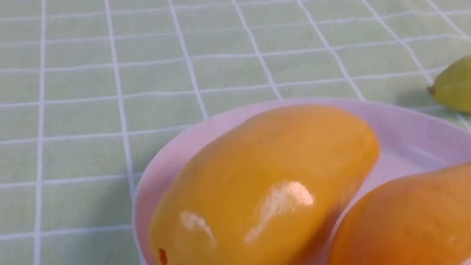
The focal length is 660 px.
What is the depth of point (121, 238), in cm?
31.1
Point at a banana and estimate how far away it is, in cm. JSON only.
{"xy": [470, 87], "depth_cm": 36.4}
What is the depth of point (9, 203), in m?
0.331
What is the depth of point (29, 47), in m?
0.453
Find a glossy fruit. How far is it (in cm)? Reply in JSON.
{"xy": [250, 205], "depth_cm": 24.7}
